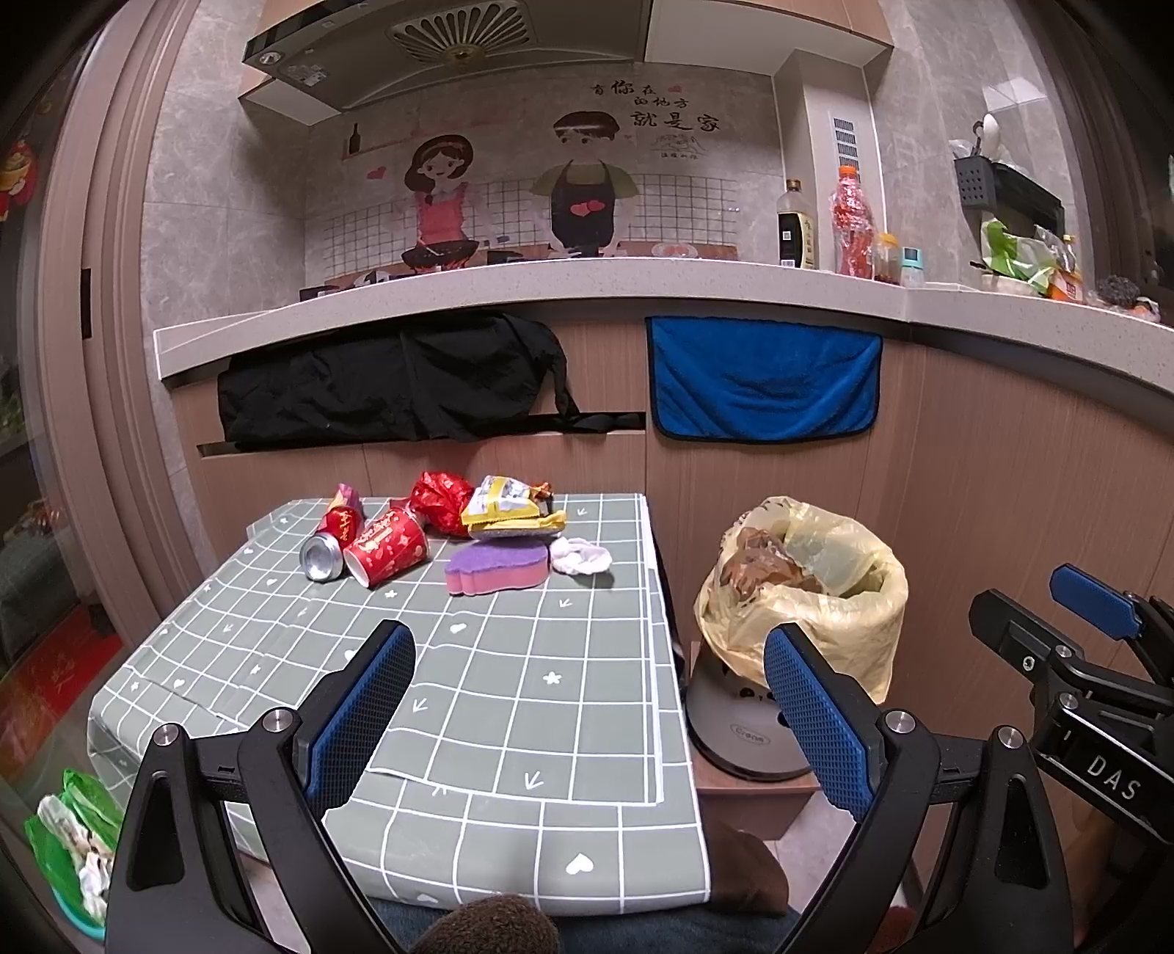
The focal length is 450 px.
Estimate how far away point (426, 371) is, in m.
0.593
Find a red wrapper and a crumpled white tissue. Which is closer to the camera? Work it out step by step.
Red wrapper: at (439, 500), depth ~ 53.2 cm
Crumpled white tissue: at (582, 556), depth ~ 47.6 cm
Comparison: 47.6 < 53.2
Closer: crumpled white tissue
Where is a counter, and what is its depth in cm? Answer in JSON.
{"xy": [661, 283], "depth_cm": 52.7}
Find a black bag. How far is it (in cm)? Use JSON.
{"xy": [389, 382], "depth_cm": 59.3}
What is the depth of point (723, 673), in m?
0.476
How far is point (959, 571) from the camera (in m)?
0.444
